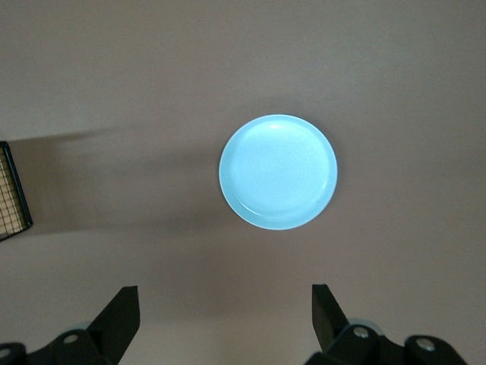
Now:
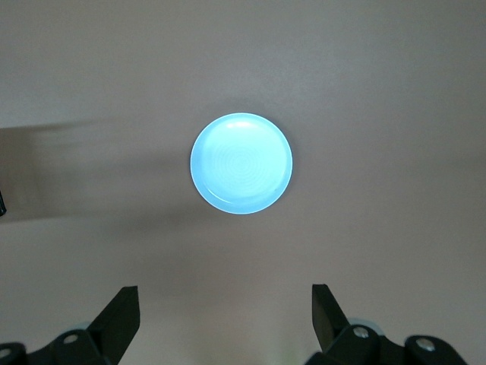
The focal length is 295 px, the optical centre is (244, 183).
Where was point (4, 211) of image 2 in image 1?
[30, 223]
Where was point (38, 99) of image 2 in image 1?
[59, 107]
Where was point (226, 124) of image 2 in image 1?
[259, 128]
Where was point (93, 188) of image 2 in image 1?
[117, 200]
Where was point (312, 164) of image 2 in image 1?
[360, 172]
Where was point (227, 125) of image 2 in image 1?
[260, 129]
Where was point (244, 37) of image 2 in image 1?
[279, 26]
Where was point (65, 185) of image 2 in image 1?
[89, 197]
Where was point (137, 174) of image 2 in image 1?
[162, 185]
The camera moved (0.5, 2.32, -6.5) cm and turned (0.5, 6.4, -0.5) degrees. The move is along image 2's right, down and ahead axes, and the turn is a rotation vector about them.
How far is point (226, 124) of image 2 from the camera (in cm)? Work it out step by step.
In image 1: (259, 128)
Lens distortion: small
Corrected for the turn = (259, 128) rotated by (-0.5, -6.4, 0.5) degrees = (226, 131)
Parallax in y = 131 − 124 = 7 px, too small to triangulate
Estimated depth ≈ 52.9 cm
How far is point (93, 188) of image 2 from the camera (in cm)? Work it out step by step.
In image 1: (117, 200)
Lens distortion: small
Corrected for the turn = (117, 200) rotated by (-0.5, -6.4, 0.5) degrees = (76, 202)
Parallax in x = 76 − 93 = -17 px
Pixels from centre = 76 − 244 = -168 px
Depth = (focal length × move right − pixels from centre × move ahead) ÷ parallax = (295 × 0.5 − (-168) × (-6.5)) ÷ (-17) = (147.5 − 1092) ÷ (-17) = -944.5 ÷ (-17) = 55.6 cm
